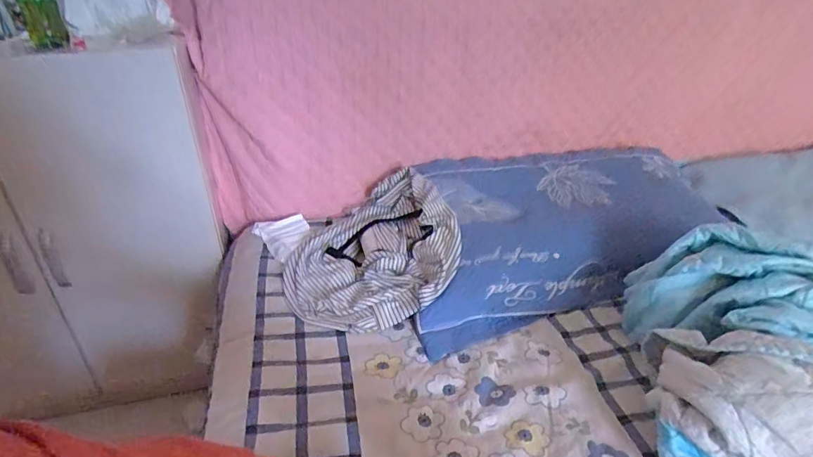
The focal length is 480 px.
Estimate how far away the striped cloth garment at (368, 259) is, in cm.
93.1
